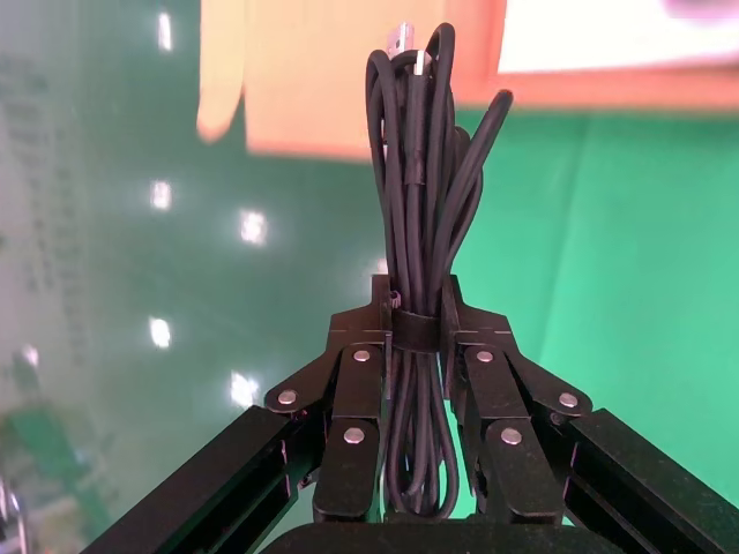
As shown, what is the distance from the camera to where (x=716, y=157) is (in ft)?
0.811

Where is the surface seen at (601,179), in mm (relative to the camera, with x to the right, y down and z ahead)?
(133, -56, 284)

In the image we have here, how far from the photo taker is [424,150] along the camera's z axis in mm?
146

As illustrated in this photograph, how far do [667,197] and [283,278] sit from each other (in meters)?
0.328

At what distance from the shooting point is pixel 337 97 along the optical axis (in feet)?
1.296

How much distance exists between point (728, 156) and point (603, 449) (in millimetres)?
224

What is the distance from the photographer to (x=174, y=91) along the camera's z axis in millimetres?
542

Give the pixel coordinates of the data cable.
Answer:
[420,231]

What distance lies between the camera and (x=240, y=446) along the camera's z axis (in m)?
0.094

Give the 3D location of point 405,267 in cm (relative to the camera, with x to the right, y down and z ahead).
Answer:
(1.1, -0.3, 15.3)

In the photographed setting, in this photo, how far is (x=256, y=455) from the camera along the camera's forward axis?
3.63 inches

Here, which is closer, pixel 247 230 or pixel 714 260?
pixel 714 260

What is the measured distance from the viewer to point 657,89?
25.8cm

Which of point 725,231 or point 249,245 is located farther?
point 249,245

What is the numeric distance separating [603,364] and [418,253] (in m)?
0.207

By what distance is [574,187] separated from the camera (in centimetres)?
29.5

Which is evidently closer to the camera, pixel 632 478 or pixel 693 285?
pixel 632 478

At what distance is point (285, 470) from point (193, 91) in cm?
50.5
